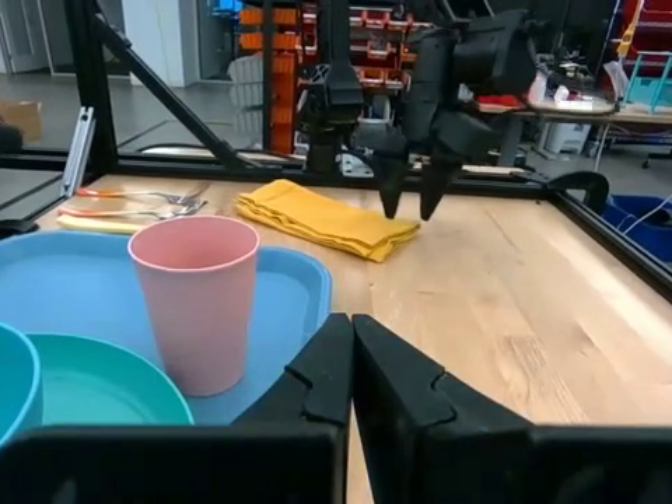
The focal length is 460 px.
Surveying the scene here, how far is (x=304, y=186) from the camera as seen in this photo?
2.399 ft

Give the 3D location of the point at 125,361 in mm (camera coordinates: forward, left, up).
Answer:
(283, 137, -71)

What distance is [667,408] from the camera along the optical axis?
1.121 ft

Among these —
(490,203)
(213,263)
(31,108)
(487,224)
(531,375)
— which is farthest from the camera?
(31,108)

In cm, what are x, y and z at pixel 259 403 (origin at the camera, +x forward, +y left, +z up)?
(6.3, 1.1, -2.2)

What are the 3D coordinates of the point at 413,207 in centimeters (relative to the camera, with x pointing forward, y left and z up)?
(67.4, -11.2, 6.5)

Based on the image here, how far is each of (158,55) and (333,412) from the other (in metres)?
5.400

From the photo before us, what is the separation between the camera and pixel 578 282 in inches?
19.93

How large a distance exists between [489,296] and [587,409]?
153 millimetres

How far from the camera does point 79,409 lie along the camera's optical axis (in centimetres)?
27.2

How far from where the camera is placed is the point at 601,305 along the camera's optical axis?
0.464 metres

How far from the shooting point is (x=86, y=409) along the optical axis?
0.273m

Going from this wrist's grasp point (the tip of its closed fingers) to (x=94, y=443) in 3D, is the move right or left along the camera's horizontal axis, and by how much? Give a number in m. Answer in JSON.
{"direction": "left", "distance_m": 0.021}

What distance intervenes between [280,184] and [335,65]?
0.187 metres

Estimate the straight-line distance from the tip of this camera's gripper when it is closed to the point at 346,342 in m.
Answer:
0.024

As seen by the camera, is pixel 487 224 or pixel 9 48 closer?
pixel 487 224

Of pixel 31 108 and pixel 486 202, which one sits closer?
pixel 486 202

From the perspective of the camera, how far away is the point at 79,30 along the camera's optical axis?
625 millimetres

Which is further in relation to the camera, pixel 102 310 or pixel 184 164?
pixel 184 164

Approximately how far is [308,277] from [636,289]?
35.1 centimetres

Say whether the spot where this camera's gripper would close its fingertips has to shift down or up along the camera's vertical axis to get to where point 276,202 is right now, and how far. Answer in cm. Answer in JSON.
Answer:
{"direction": "up", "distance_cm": 8.8}

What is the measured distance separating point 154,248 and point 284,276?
185mm

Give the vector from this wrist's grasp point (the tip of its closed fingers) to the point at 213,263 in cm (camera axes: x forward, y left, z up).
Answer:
(20.9, 9.1, 1.1)

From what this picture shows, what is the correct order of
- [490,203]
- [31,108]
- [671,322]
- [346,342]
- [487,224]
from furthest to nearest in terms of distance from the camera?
1. [31,108]
2. [490,203]
3. [487,224]
4. [671,322]
5. [346,342]

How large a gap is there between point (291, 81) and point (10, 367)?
264.8 centimetres

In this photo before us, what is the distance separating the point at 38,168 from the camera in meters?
0.738

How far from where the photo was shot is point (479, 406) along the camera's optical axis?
0.062 metres
